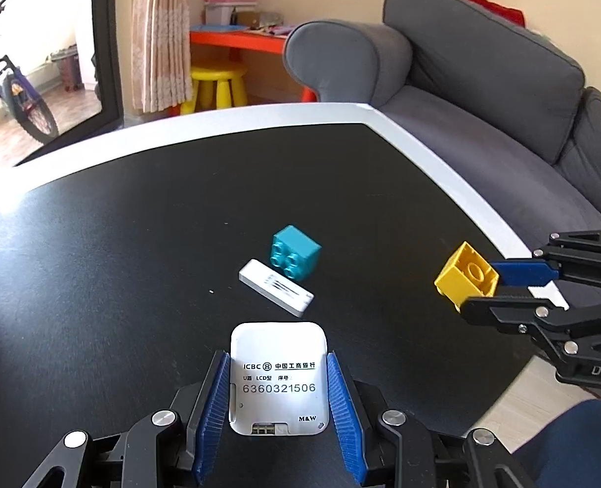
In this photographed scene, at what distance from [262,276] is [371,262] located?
107mm

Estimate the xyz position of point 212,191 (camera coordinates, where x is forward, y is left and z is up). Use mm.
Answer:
(314, 93, 58)

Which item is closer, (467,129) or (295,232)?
(295,232)

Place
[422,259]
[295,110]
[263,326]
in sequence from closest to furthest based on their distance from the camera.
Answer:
[263,326], [422,259], [295,110]

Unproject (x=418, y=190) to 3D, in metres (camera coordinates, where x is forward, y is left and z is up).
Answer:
(0.389, -0.160, 0.076)

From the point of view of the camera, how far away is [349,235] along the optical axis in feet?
0.986

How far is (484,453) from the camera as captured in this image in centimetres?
5.2

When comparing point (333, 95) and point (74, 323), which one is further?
point (333, 95)

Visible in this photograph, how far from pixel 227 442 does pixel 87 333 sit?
0.444ft

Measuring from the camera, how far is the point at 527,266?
0.485 feet

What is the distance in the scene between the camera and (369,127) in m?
0.507

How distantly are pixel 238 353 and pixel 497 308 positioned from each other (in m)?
0.133

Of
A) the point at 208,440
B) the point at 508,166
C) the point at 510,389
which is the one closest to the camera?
the point at 208,440

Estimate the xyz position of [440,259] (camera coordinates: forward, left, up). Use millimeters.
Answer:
(304, -151, -13)

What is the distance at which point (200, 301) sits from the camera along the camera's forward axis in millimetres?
223

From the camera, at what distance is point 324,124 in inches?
18.91

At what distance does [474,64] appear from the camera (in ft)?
2.576

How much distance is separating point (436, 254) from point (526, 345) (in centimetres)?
14.7

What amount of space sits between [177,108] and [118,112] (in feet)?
1.003

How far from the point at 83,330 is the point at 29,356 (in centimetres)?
5.8

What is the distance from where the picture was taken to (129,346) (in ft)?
0.609

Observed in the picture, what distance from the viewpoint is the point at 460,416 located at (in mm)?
189
